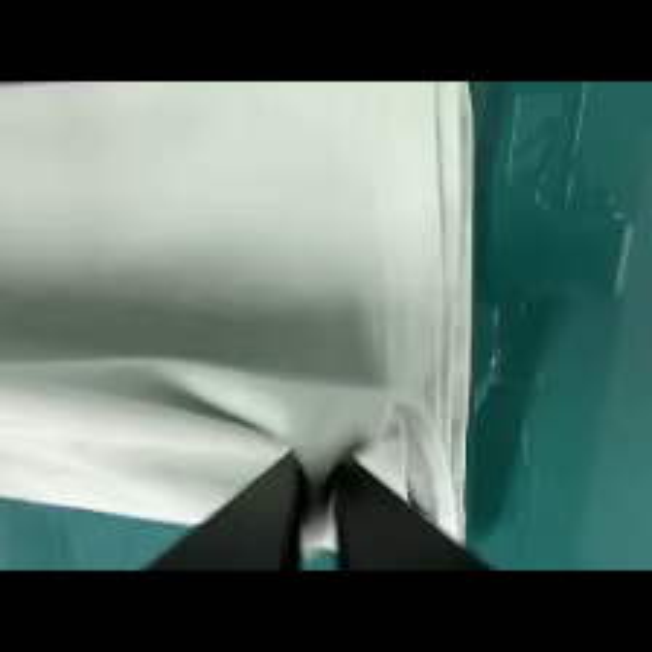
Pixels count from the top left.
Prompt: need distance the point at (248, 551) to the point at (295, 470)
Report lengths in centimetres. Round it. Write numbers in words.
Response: Four centimetres.

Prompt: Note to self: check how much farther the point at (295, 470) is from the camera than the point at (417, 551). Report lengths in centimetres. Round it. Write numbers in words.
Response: Four centimetres.

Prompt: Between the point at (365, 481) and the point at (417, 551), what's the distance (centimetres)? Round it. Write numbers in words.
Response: Three centimetres.

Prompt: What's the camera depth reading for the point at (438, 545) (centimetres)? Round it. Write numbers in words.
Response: Eleven centimetres.

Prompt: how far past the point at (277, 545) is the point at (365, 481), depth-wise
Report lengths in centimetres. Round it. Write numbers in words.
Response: Two centimetres.

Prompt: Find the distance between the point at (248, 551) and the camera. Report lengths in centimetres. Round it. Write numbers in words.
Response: Eleven centimetres.

